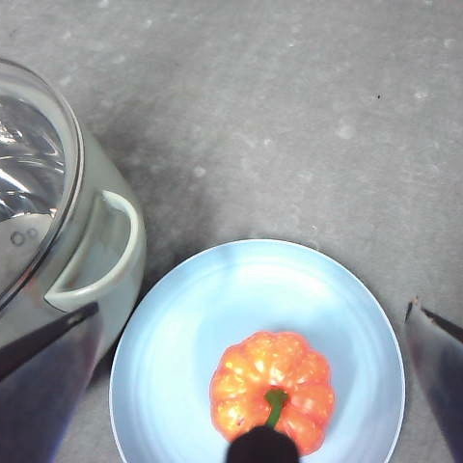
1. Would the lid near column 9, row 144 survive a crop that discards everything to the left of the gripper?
no
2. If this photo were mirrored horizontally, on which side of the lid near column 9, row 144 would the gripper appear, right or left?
left
